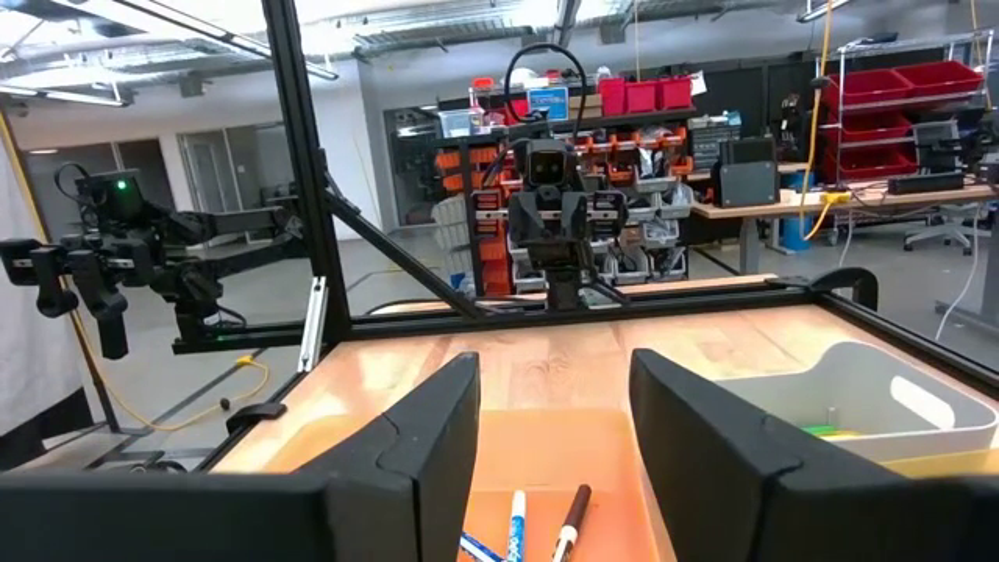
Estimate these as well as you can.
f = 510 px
Input: How far should the end effector advance along its axis to be level with the marker located at [573, 520]? Measure in centimetres.
Output: About 17.0 centimetres
Input: Say whether the marker located at [573, 520] is left of the gripper. Answer yes or no.
Output: No
